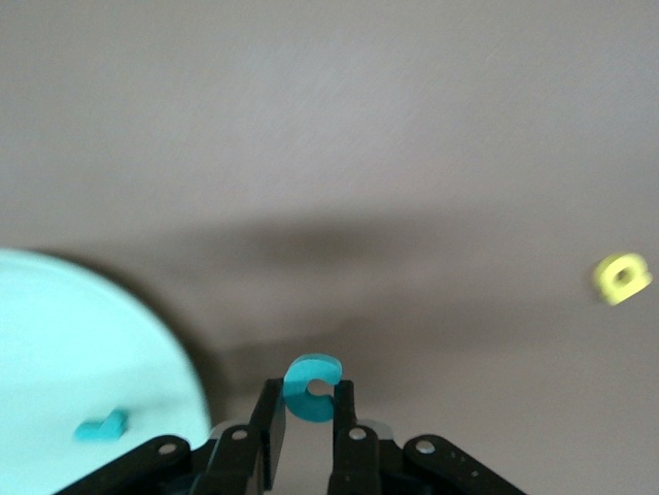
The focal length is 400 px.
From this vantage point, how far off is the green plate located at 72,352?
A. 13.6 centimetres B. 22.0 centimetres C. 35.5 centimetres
B

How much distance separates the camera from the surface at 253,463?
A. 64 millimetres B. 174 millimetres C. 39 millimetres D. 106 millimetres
D

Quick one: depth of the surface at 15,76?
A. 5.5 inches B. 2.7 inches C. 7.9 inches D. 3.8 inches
C

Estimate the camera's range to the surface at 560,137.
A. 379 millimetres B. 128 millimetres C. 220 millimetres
C

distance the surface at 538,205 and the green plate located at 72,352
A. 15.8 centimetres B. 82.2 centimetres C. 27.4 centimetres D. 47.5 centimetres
C

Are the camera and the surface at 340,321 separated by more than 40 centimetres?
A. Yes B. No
B

